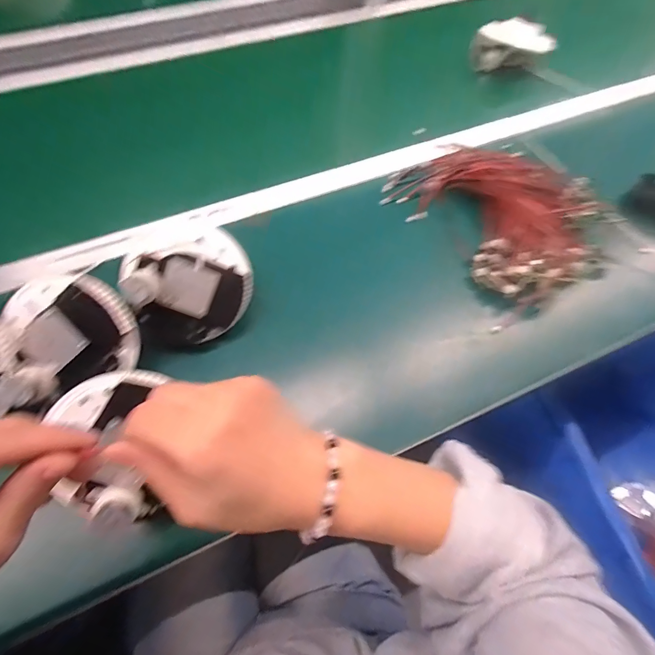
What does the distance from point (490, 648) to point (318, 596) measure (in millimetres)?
250

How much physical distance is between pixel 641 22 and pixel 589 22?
16.2 centimetres

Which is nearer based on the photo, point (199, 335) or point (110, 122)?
point (199, 335)

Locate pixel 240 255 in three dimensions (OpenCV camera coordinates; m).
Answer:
(-0.091, -0.076, 0.391)

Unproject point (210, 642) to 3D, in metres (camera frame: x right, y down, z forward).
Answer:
(-0.118, 0.320, 0.376)

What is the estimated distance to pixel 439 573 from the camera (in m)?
0.224

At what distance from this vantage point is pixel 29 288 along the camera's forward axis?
0.348 m

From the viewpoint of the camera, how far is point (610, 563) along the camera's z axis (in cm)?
48.6

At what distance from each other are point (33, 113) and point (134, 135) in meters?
0.254

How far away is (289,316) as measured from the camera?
1.749 feet

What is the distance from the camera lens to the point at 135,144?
84.0 centimetres

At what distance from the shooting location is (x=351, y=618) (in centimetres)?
40.5

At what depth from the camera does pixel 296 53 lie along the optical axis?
92.6 cm

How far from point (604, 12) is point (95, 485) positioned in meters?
1.801

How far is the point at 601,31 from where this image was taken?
48.25 inches

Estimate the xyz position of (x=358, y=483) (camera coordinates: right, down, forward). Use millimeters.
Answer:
(17, 83, 196)

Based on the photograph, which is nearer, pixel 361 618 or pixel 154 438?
pixel 154 438

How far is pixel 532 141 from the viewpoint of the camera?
1.902 feet

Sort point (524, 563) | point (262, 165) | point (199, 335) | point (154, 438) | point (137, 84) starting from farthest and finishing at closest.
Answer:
point (262, 165)
point (137, 84)
point (199, 335)
point (524, 563)
point (154, 438)

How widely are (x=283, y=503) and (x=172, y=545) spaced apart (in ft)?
0.750

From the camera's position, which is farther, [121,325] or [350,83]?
[350,83]

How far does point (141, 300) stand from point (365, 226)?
0.305m

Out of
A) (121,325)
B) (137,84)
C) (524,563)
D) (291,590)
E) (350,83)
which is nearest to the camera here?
(524,563)
